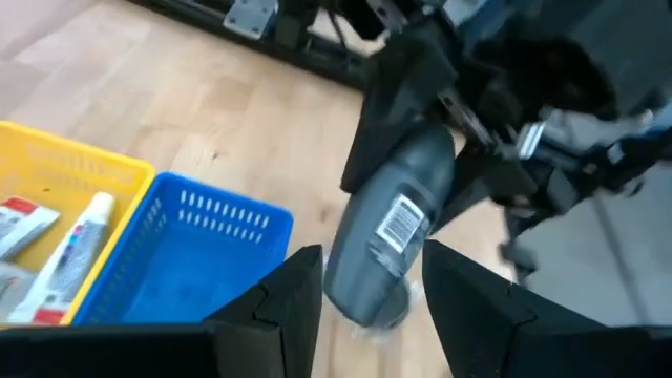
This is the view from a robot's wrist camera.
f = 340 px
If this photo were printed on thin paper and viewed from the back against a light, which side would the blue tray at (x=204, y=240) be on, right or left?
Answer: right
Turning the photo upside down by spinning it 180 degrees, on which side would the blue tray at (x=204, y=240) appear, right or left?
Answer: right
